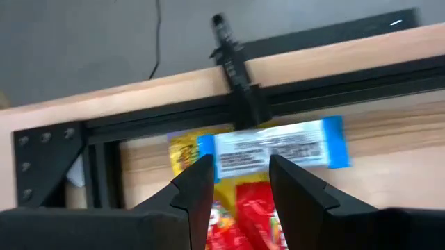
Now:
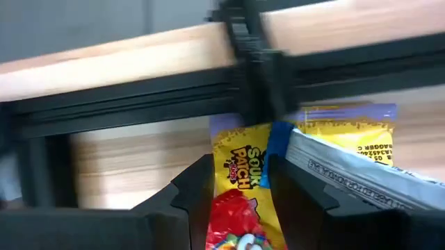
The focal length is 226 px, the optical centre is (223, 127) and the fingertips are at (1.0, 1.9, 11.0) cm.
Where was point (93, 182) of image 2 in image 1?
[135, 177]
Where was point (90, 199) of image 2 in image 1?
[131, 189]
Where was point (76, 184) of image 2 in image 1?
[122, 178]
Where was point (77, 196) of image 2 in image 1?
[123, 187]
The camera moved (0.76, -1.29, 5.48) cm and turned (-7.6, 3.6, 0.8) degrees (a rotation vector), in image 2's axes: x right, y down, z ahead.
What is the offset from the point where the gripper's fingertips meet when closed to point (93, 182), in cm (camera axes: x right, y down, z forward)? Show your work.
Same point in image 1: (135, 177)
Lens distortion: small
Corrected for the turn = (135, 177) rotated by (7.6, -3.6, -0.8) degrees = (121, 148)
Parallax in y = 148 - 182 = -34 px
Pixels from centre = 148 - 127 = 21 px
Depth = (focal length * move down - pixels from centre * move ahead) / parallax = (226 * (-1.29) - 21 * 5.48) / (-34) = (-291.54 - 115.08) / (-34) = -406.62 / (-34) = 12.0 cm
Right of the camera = (x - centre x) * depth / focal length = (93 - 223) * 12.0 / 226 = -6.9 cm
Down from the camera = (y - centre y) * depth / focal length = (182 - 127) * 12.0 / 226 = 2.9 cm
Offset = (right, down, depth) - fingertips = (-6.9, 2.9, 12.0) - (1.0, 1.9, 11.0) = (-7.9, 1.0, 1.0) cm
Would the fingertips close on that exact spot? no
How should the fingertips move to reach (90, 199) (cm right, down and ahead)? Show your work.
Same point in image 1: (131, 189)
Lens distortion: small
Corrected for the turn = (131, 189) rotated by (7.6, -3.6, -0.8) degrees = (117, 160)
Parallax in y = 160 - 199 = -39 px
Pixels from centre = 160 - 127 = 33 px
Depth = (focal length * move down - pixels from centre * move ahead) / parallax = (226 * (-1.29) - 33 * 5.48) / (-39) = (-291.54 - 180.84) / (-39) = -472.38 / (-39) = 12.1 cm
Right of the camera ~ -7.3 cm
Down from the camera ~ 3.9 cm
Offset = (right, down, depth) - fingertips = (-7.3, 3.9, 12.1) - (1.0, 1.9, 11.0) = (-8.3, 2.0, 1.1) cm
Would the fingertips close on that exact spot? no
